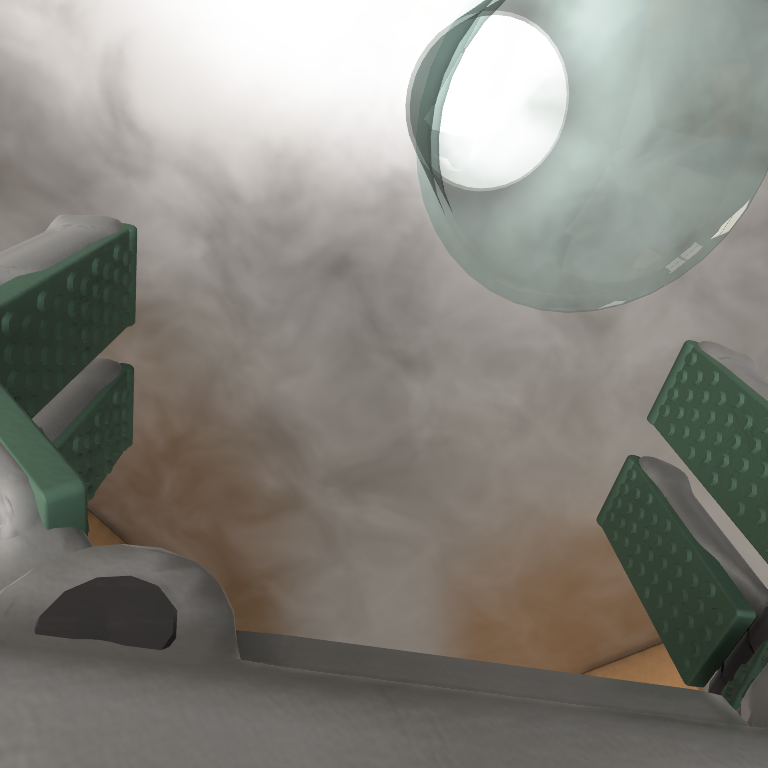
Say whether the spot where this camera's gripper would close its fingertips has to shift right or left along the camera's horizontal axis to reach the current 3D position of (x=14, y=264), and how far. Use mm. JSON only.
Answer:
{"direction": "left", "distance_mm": 55}

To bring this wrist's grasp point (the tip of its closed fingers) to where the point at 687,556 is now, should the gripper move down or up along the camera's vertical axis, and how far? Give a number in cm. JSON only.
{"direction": "down", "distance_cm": 3.1}

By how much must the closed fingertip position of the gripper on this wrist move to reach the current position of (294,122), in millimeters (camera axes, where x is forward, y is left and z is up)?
(162, 47, 131)

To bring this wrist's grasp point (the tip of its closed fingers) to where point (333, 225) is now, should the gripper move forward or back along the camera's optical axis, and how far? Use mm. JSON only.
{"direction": "forward", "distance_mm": 185}

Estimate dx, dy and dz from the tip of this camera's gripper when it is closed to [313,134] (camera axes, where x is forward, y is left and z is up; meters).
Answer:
(0.164, 0.038, 0.126)

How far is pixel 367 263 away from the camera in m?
0.32

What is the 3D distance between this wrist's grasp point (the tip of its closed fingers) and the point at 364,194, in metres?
0.20

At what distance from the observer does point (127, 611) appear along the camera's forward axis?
0.04m

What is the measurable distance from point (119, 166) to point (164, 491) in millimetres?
208

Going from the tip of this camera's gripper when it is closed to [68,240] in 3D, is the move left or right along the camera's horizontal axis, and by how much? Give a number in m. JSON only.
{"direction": "left", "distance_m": 0.054}

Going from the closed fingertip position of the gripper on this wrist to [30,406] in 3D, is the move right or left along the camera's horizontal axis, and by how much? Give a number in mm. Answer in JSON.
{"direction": "left", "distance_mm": 54}

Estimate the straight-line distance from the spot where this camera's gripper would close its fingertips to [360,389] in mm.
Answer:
233

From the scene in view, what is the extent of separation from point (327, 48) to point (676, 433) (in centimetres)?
24.4

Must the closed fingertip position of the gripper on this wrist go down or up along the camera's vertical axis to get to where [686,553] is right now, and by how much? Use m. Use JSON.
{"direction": "down", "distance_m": 0.030}

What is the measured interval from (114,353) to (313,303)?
124mm

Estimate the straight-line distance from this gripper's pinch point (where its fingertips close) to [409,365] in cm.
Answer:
22.5

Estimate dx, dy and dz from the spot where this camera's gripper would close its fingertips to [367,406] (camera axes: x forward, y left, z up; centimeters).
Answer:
(23.8, 1.3, -1.2)

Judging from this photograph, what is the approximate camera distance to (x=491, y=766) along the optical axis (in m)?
0.03

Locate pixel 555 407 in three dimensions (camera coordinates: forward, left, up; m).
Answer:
(0.368, -0.108, -0.015)

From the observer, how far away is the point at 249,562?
0.43 metres
